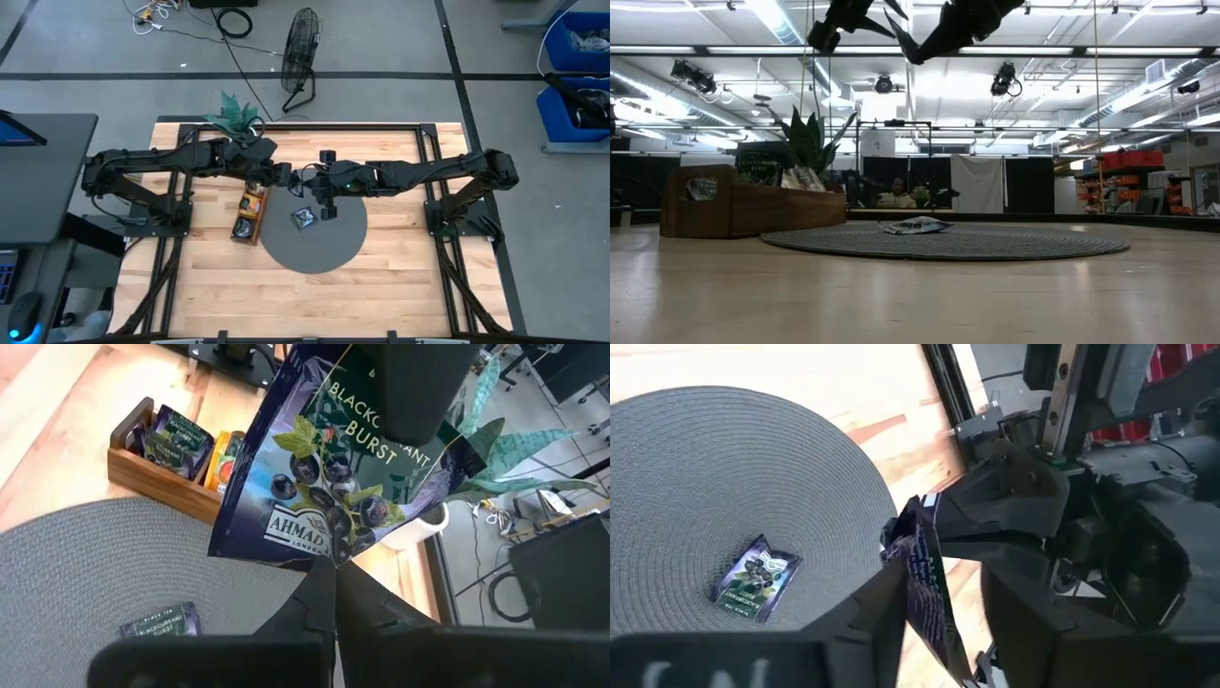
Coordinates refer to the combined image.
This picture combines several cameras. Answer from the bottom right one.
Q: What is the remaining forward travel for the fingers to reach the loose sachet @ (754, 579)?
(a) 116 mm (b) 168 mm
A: b
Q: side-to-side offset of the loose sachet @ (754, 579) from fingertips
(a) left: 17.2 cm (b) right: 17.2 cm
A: a
